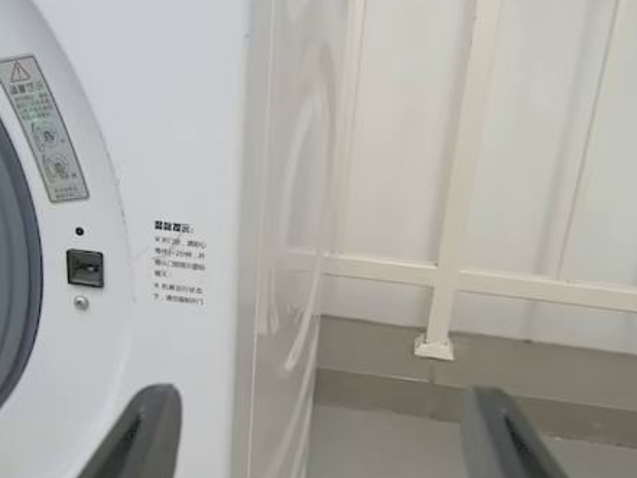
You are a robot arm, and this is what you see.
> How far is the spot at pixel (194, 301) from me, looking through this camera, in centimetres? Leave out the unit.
40
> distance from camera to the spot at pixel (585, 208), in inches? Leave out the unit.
56
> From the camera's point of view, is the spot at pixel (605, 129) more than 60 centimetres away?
Yes.
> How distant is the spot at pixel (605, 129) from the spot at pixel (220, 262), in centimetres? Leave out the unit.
117
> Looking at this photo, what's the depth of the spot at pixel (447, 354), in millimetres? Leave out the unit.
1364
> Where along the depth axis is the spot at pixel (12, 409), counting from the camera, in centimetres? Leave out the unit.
46
